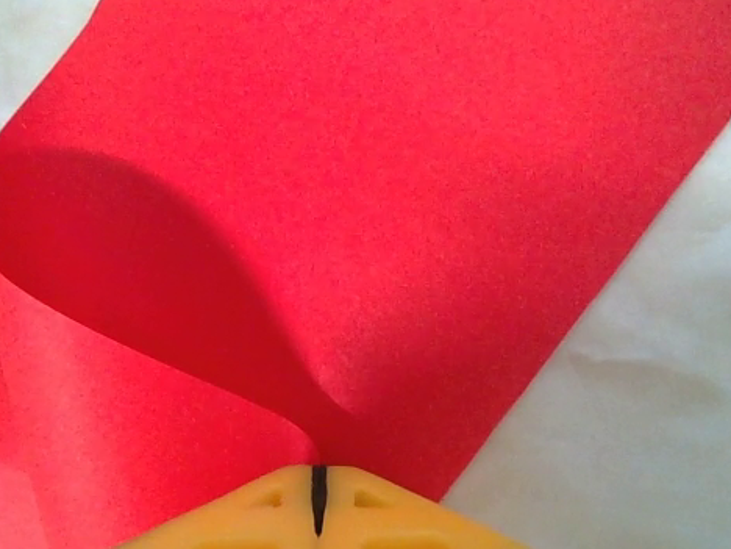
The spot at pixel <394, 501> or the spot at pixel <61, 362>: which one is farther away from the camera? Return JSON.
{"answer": "spot at pixel <61, 362>"}
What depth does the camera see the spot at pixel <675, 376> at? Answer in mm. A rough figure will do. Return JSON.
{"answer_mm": 91}
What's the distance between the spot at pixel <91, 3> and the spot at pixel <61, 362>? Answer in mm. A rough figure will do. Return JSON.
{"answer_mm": 64}
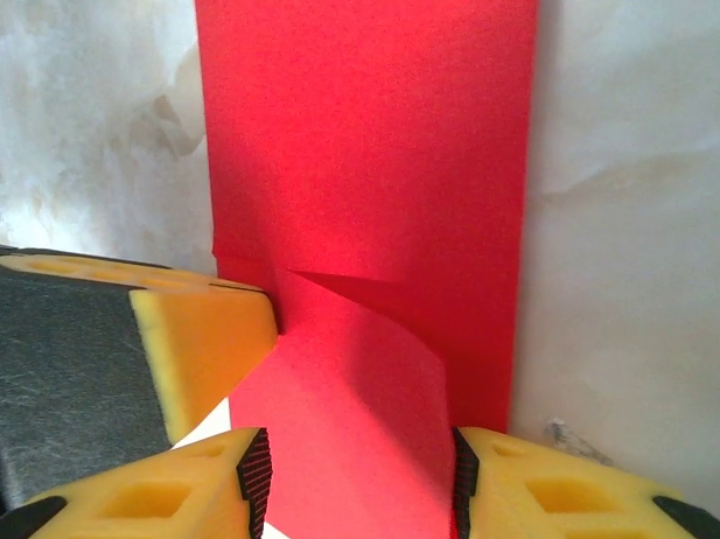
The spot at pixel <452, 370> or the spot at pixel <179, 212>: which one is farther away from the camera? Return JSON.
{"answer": "spot at pixel <179, 212>"}
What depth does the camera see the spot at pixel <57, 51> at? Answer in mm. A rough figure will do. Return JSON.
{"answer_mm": 181}
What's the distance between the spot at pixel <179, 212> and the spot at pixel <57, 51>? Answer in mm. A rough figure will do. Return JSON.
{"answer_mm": 97}
